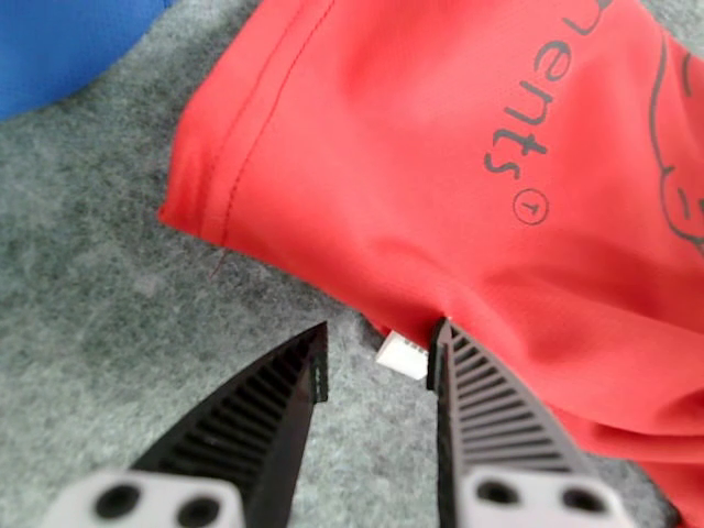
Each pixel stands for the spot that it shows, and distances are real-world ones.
Input: Kindly provide the distance between pixel x=512, y=194 and pixel x=449, y=310.
Output: 4.5cm.
Input: How far does the camera sit from pixel x=266, y=23?
Output: 12.9cm.
Input: How far is pixel x=136, y=426 from me, looking through this camera?
Output: 13.0cm.
Input: Range to pixel x=519, y=92?
Output: 14.8cm.
Input: Quick one: depth of pixel x=512, y=194?
Output: 15.0cm.
Input: Is pixel x=407, y=180 less than 10cm out from the lens?
Output: No.
Input: What's the camera depth reading for pixel x=6, y=510?
Output: 12.1cm.
